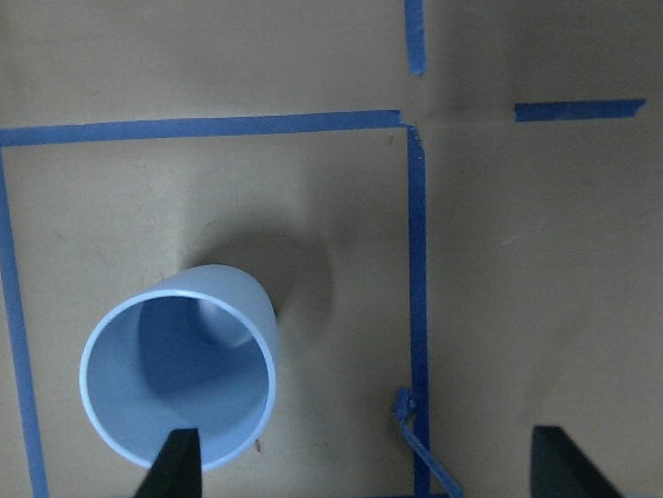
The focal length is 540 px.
1. So how far away from us is the spot at pixel [294, 235] in this picture in mm?
around 313 millimeters
2. Range to the spot at pixel [544, 198] in mm?
around 309 millimeters
3. Distance of the spot at pixel [65, 18] from the lens in mm?
around 288 millimeters
4. how far is the spot at pixel [312, 284] from the spot at pixel [293, 240] in real life
Report lengths in mm.
around 29 millimeters
5. Depth of the spot at pixel [102, 220] from the viewer in mm?
around 310 millimeters
6. Find the real distance, not the image one, between the spot at pixel [544, 198] and the spot at pixel [65, 18]. Report lengths in mm.
around 283 millimeters
7. depth of the spot at pixel [293, 240]
Report lengths in mm.
around 313 millimeters
